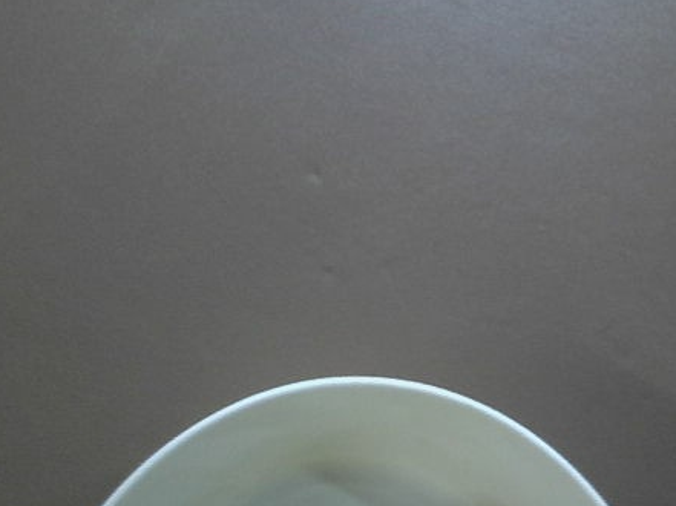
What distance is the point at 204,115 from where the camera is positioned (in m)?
0.21

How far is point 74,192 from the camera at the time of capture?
203 millimetres

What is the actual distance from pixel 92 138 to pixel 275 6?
71 mm

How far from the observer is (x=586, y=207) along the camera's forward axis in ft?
0.70

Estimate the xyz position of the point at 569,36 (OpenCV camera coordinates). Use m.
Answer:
(0.077, -0.073, 0.235)

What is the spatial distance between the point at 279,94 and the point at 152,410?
9.9 centimetres

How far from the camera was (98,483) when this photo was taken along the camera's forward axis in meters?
0.18

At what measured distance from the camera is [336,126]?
0.22m

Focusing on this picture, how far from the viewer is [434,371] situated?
0.19 meters

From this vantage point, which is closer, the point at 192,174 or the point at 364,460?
the point at 364,460

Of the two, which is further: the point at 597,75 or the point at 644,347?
the point at 597,75

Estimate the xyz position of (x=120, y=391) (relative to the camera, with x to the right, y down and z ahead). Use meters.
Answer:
(-0.056, 0.036, 0.186)

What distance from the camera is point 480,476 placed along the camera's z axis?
0.17m

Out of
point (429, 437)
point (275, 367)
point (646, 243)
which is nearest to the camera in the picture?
point (429, 437)

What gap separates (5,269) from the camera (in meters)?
0.20

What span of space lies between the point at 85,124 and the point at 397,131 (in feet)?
0.30

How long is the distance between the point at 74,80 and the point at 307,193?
0.252 ft

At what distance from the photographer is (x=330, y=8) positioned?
231 mm

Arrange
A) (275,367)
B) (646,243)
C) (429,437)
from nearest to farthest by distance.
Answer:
(429,437) → (275,367) → (646,243)

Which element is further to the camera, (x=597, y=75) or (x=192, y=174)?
(x=597, y=75)

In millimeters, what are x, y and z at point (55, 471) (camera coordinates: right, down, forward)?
(-69, 54, 179)

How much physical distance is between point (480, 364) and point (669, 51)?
129 millimetres

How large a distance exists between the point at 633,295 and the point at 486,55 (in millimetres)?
89
